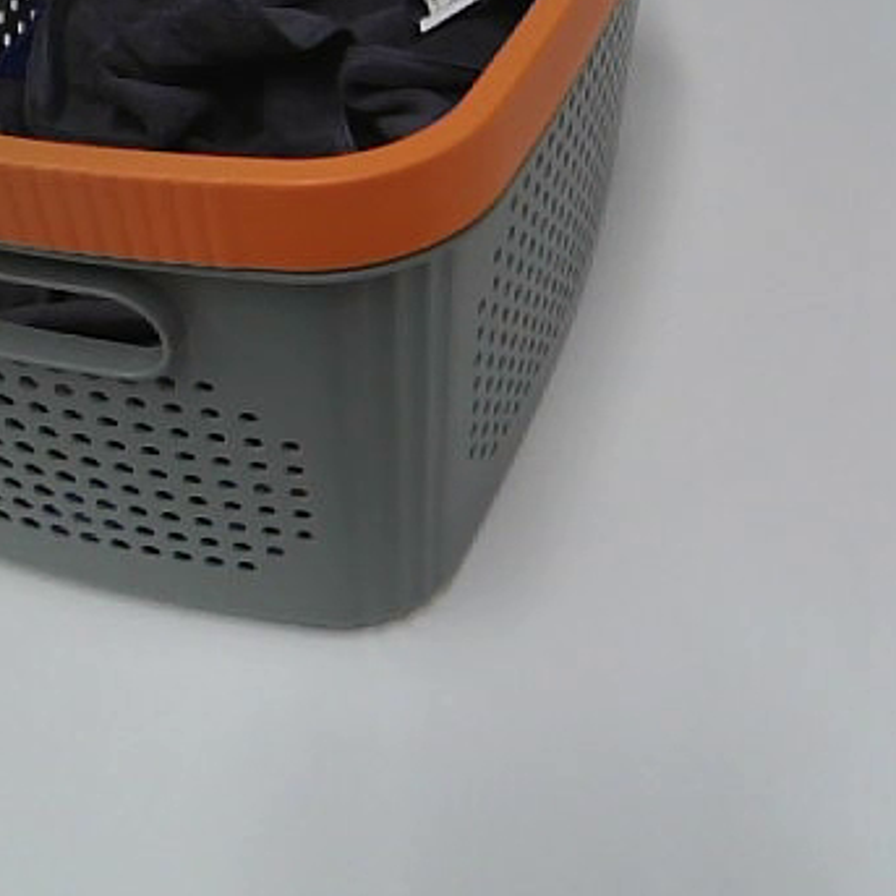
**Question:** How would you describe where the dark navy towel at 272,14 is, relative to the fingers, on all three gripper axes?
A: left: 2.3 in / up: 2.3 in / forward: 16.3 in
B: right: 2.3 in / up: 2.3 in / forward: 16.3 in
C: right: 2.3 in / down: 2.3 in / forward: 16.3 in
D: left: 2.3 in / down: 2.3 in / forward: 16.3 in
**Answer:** A

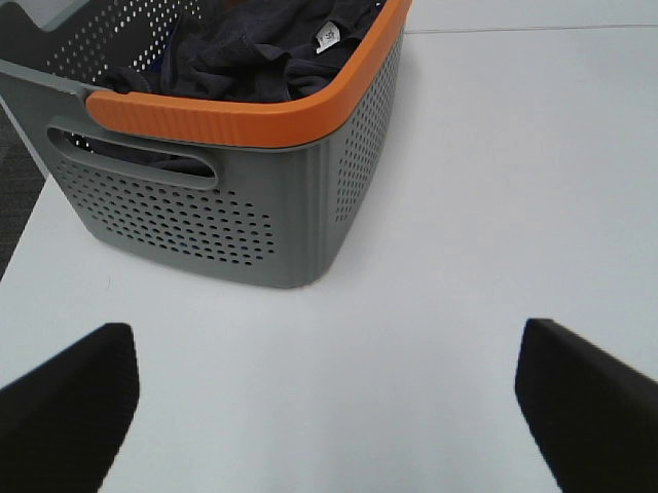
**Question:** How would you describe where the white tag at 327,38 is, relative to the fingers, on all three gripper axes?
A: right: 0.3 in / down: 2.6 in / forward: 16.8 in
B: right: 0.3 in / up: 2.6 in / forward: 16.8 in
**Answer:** B

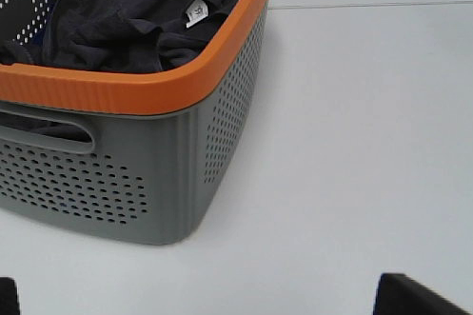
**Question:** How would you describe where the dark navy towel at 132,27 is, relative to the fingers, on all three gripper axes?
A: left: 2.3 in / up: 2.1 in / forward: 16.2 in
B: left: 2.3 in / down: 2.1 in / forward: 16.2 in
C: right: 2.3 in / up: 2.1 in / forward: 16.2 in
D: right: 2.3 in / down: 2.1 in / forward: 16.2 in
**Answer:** A

